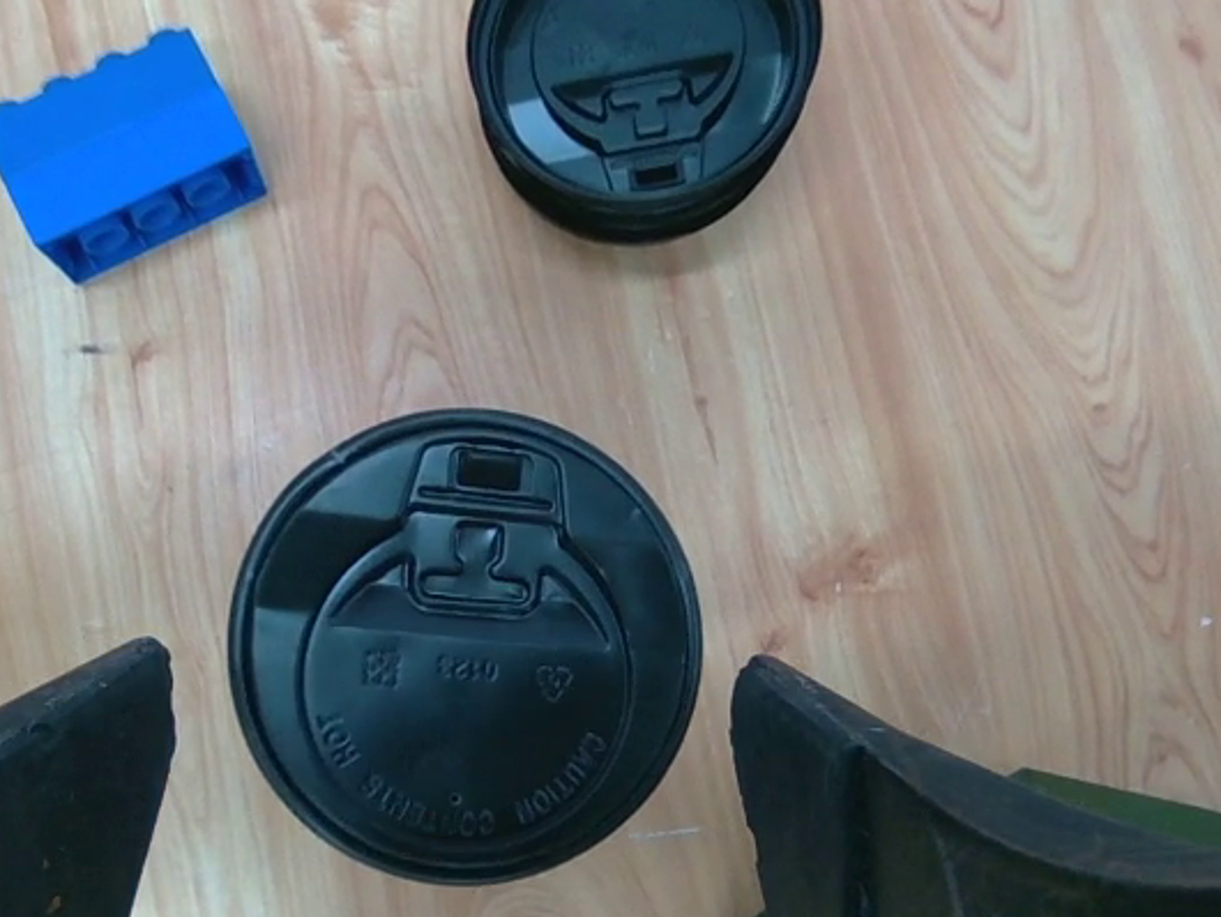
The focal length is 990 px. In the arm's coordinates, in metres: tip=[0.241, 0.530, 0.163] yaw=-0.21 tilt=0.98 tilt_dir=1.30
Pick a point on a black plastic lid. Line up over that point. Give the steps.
Black plastic lid: pixel (468, 632)
Going straight down, the gripper lands at: (443, 663)
Error right in the image ≈ 0.004 m
Error up in the image ≈ 0.006 m
Image right, in the arm's axes = (cos(yaw), sin(yaw)) = (cos(-0.21), sin(-0.21)) = (0.978, -0.208)
Image up, in the arm's axes = (-sin(yaw), cos(yaw)) = (0.208, 0.978)
Move = error right · image right + error up · image up = 0.004 · (0.978, -0.208) + 0.006 · (0.208, 0.978) = (0.005, 0.005) m
New position = tip + move = (0.241, 0.530) + (0.005, 0.005) = (0.246, 0.535) m
Length of the move = √(0.005² + 0.005²) = 0.007 m
Lined up already (within 0.02 m)? 0.007 < 0.02, so yes
